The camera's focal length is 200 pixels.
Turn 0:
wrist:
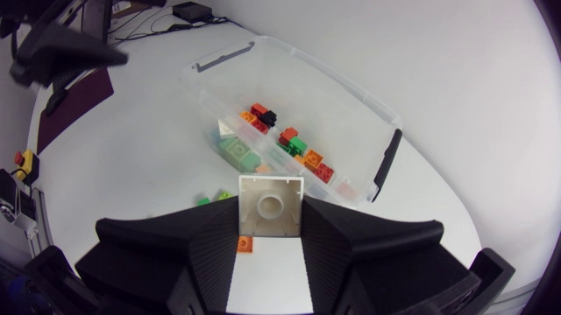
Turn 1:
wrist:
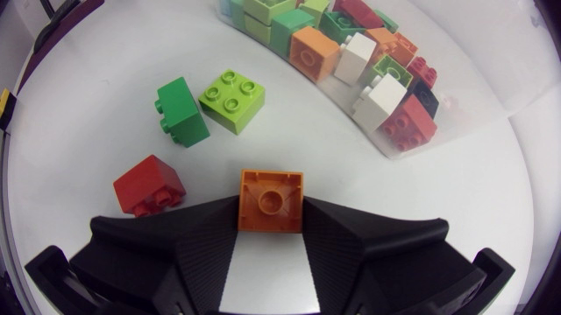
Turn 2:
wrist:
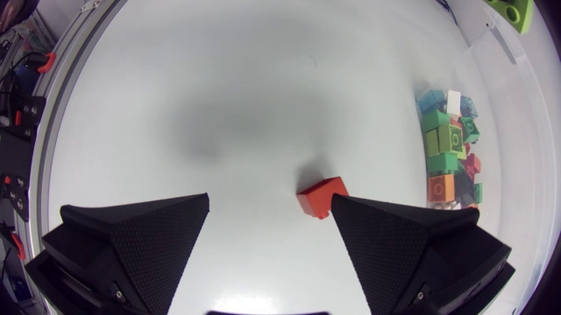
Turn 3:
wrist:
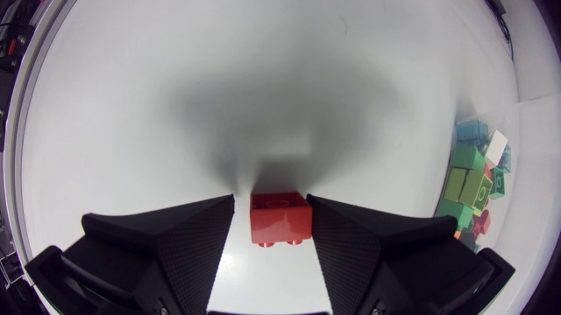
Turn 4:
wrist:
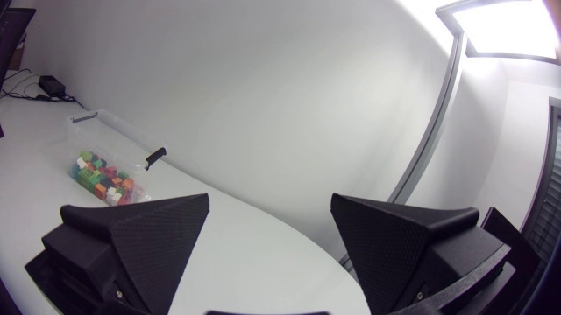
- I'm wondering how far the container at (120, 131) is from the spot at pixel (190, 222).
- 57.7 cm.
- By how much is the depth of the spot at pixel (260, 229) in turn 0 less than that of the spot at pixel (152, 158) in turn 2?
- 7.2 cm.
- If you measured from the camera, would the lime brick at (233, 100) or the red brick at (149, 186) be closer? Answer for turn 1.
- The red brick.
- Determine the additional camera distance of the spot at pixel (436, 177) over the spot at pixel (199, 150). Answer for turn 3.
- 2.1 cm.
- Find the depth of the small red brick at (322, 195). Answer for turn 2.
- 14.1 cm.
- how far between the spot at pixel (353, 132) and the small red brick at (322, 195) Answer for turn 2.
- 8.4 cm.
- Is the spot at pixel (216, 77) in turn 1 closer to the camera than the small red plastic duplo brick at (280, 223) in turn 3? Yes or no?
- No.
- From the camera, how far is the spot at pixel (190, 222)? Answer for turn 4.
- 7.9 cm.
